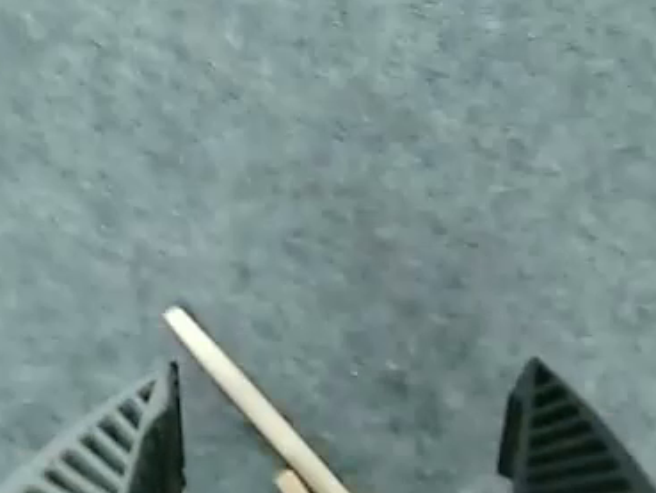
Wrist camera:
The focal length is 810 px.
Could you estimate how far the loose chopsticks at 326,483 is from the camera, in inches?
6.9 inches.
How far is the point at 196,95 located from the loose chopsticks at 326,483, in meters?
0.097 meters.
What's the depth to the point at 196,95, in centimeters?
19.7 centimeters.
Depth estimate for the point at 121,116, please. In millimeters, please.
187 millimeters.
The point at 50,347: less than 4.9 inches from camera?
Nope.
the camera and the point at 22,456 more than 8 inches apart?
Nope.
